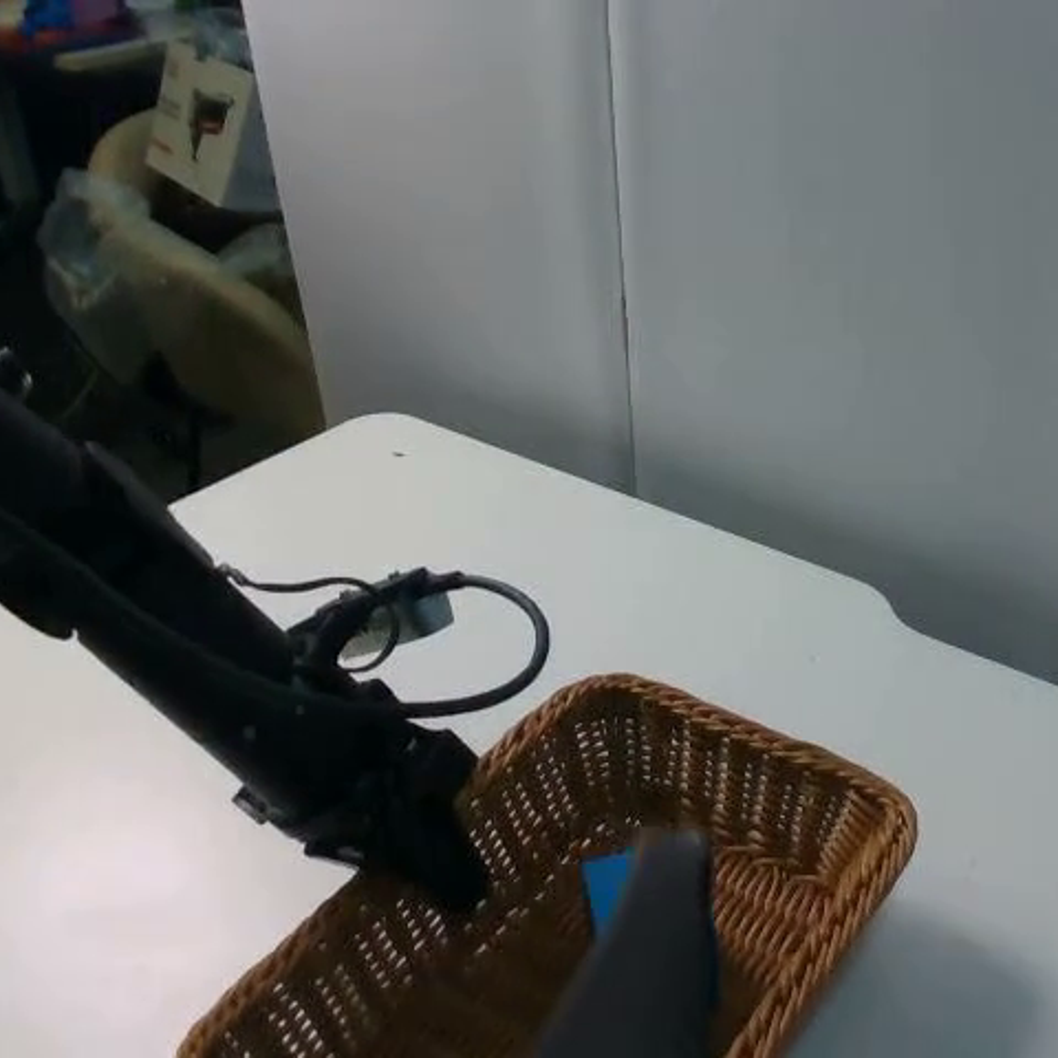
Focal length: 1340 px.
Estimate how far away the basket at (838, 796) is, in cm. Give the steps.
Real span ≈ 15.7 cm
Opposite edges: (546, 699), (546, 1010)
Span in pixels = 1010 − 699 = 311 px
Depth = focal length × real span ÷ span in pixels = 1340 × 15.7 ÷ 311 = 67.6 cm
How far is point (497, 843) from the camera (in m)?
0.654
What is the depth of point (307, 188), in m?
1.199
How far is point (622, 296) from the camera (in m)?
1.010
